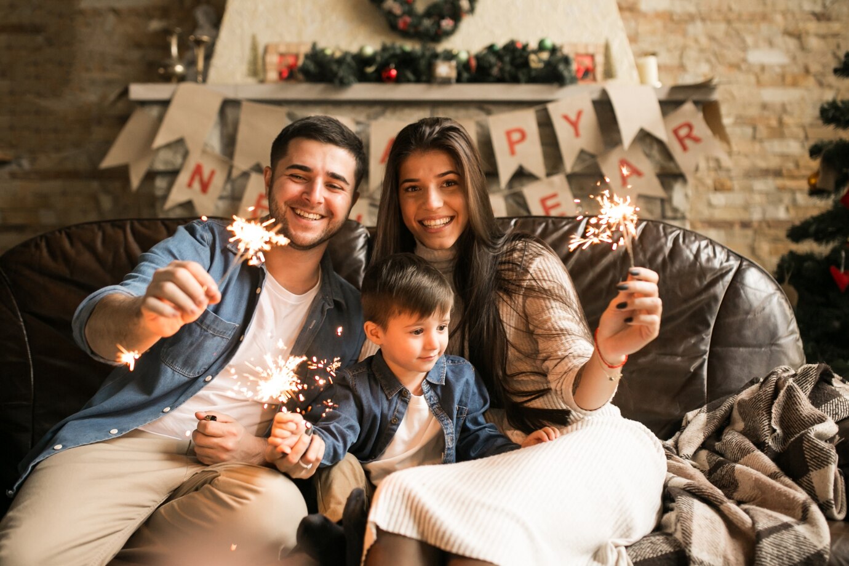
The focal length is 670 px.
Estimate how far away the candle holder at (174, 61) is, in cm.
351.0
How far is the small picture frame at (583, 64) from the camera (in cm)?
346.7
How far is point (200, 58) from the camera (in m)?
3.537
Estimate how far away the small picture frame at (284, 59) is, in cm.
342.8
